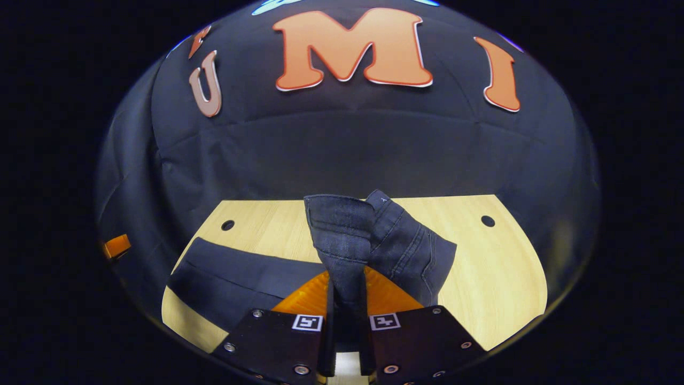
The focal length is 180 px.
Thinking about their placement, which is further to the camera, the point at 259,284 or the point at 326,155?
the point at 326,155

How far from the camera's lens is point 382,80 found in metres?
0.28

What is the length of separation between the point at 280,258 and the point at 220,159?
45.9 centimetres

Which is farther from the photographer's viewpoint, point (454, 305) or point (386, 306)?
point (454, 305)

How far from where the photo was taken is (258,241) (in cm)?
42.6

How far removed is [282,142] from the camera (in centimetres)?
43.0

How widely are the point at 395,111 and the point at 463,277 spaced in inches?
17.60

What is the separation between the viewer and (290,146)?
438mm

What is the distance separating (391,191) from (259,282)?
1.502 ft

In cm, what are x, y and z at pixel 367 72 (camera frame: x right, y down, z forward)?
(5.2, -29.7, 26.9)

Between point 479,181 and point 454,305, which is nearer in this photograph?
point 454,305

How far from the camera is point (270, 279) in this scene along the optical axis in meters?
0.31

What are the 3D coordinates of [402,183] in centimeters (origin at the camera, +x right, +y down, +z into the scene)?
(17.4, -4.4, 48.4)

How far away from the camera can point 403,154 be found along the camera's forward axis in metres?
0.41

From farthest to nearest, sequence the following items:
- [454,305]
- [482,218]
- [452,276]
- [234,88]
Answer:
[482,218] → [234,88] → [452,276] → [454,305]

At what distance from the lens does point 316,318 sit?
64 mm

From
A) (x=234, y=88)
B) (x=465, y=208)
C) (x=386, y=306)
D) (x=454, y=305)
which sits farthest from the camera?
(x=465, y=208)

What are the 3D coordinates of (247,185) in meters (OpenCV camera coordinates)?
(-0.362, -0.050, 0.578)

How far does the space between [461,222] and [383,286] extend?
0.44m

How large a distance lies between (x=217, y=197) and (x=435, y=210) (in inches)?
34.26

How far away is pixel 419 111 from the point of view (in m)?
0.32

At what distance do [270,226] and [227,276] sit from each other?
214 mm

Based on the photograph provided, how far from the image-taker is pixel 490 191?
1.509 feet
